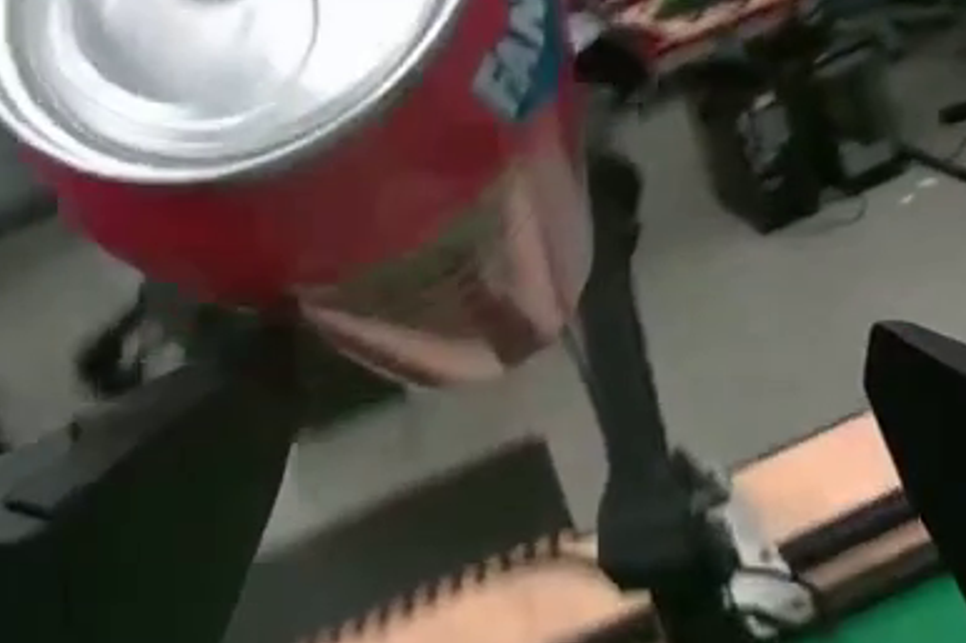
wrist view, how much up or down to line the jaws with the can @ [261, 16]?
A: 45 millimetres up
B: 45 millimetres down
A
Is the can @ [261, 16] to the gripper's left or to its right?
A: right
B: left
B
